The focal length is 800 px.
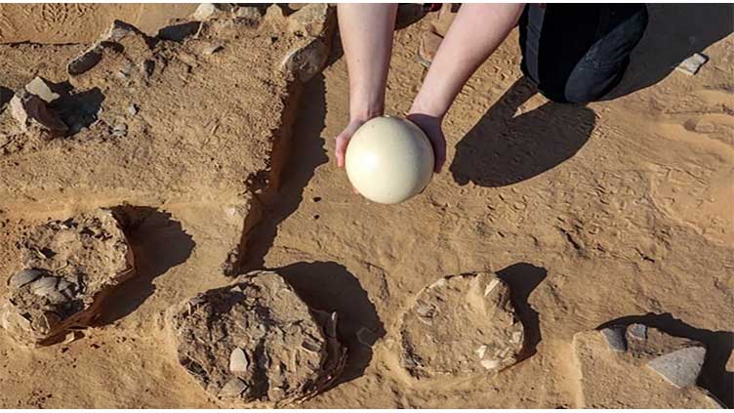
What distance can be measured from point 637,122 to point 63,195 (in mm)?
1704

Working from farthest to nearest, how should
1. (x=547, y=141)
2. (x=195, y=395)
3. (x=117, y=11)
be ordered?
(x=117, y=11) → (x=547, y=141) → (x=195, y=395)

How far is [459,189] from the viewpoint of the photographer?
2.29 m

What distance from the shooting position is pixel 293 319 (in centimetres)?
202

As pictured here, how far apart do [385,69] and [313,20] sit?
59cm

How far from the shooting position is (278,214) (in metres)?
2.28

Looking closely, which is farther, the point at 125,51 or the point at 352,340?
the point at 125,51

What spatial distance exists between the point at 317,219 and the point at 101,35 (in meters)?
1.08

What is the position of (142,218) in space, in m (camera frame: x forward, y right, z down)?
(2.26, -0.64, 0.03)

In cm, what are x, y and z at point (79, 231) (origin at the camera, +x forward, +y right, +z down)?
(216, -78, 7)

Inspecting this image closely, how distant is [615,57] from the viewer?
2410 millimetres

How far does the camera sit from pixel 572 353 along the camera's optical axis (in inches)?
79.0

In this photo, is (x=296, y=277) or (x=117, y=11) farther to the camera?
(x=117, y=11)

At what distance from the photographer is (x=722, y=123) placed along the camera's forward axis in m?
2.38

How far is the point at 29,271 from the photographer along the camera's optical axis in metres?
2.11

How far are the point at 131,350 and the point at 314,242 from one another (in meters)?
0.56

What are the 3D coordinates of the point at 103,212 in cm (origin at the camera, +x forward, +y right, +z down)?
(219, -72, 2)

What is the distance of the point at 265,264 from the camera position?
2.19 meters

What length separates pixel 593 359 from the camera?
197cm

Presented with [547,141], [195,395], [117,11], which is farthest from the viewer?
[117,11]

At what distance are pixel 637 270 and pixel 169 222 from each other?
50.9 inches

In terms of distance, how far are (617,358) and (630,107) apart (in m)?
0.85

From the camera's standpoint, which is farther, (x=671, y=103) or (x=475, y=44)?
(x=671, y=103)
